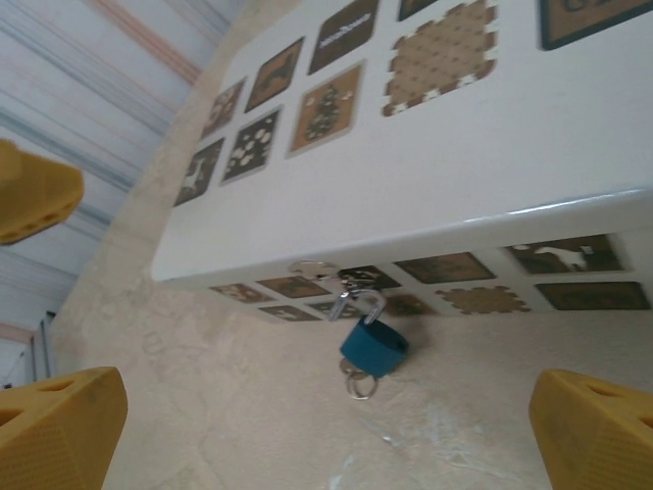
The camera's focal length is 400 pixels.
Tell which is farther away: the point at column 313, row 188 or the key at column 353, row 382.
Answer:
The key at column 353, row 382.
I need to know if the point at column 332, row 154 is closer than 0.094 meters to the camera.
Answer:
nope
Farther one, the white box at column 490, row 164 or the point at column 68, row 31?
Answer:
The point at column 68, row 31, it's more distant.
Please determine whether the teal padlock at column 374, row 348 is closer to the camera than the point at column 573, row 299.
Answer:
nope
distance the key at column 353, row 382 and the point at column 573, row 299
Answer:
That's roughly 0.109 meters.
